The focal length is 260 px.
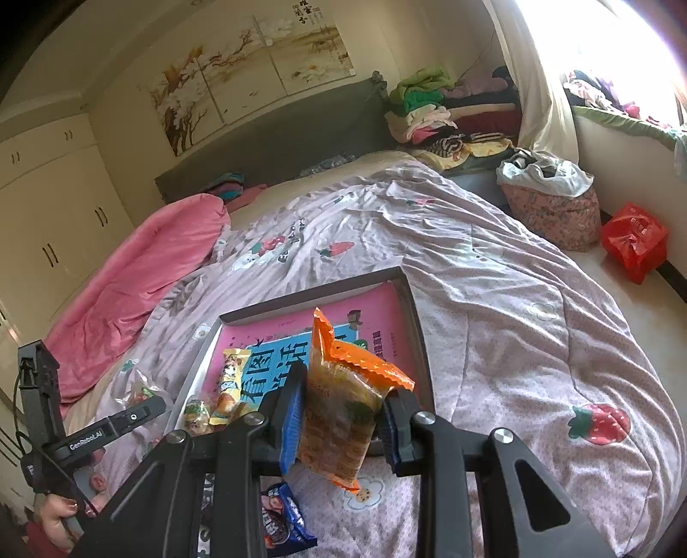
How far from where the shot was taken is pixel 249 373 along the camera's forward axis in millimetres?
322

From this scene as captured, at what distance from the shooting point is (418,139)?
1317 mm

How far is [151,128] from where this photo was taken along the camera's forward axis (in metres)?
1.681

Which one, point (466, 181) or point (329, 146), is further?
point (329, 146)

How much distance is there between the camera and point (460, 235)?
0.403 m

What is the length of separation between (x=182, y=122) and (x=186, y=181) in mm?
619

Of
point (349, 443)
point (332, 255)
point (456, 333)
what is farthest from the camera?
point (332, 255)

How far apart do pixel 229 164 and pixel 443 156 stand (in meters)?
1.664

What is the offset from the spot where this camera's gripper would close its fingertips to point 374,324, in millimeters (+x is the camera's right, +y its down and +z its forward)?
(39, -7, 183)

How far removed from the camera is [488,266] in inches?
12.35

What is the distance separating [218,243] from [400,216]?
671 millimetres

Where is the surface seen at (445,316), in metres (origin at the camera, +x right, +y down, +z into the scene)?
(0.120, 0.019, 0.284)

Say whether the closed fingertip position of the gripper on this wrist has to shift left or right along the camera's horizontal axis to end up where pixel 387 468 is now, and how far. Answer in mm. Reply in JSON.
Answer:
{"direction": "right", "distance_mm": 37}

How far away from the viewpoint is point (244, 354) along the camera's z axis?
0.329m

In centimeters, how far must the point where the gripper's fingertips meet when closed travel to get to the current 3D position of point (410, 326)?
17.2

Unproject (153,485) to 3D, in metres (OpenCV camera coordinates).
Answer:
(-0.051, 0.051, 0.044)

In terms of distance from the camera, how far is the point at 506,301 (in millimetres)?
252

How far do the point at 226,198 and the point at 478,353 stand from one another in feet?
6.541

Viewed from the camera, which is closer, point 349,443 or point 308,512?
point 349,443

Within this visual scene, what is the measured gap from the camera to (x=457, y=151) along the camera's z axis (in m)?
1.213

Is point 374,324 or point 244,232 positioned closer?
point 374,324

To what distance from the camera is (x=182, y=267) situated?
77.4 cm

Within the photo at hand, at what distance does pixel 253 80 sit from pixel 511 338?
2503 mm

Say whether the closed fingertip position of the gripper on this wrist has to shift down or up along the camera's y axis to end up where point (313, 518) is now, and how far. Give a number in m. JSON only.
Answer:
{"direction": "down", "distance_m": 0.145}

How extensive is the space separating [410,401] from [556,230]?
4.369ft

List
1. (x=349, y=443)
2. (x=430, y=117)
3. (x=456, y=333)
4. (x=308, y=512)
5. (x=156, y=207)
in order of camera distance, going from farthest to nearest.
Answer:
(x=156, y=207), (x=430, y=117), (x=456, y=333), (x=308, y=512), (x=349, y=443)

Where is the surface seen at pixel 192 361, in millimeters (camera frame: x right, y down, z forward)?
(-236, 97, 365)
